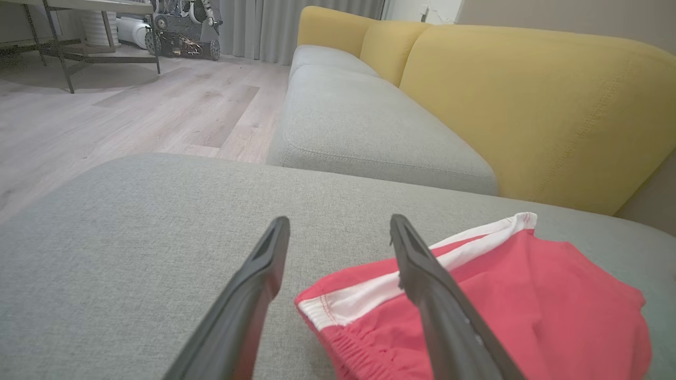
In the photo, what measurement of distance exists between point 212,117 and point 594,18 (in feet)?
5.43

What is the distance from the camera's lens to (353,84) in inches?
40.32

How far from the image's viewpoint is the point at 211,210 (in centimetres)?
26.6

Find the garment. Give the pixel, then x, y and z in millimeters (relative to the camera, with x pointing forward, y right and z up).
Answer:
(528,300), at (194, 147, -77)

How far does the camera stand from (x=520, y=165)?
2.075ft

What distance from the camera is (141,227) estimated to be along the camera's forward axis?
23.2cm

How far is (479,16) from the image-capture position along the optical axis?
4.379ft

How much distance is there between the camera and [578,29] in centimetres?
81.8

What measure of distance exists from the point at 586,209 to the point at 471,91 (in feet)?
1.57

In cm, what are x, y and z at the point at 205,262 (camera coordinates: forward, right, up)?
(21.1, -10.9, -5.1)

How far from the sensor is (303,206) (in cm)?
29.8

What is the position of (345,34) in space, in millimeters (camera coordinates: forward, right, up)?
(2422, 70, 1581)

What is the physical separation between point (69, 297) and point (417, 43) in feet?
5.09

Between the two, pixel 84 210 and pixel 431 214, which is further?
pixel 431 214

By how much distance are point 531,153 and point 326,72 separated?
2.909 feet

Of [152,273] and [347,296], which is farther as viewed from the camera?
[152,273]

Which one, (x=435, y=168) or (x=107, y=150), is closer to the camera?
(x=435, y=168)

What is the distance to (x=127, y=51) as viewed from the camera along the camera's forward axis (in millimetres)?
2317
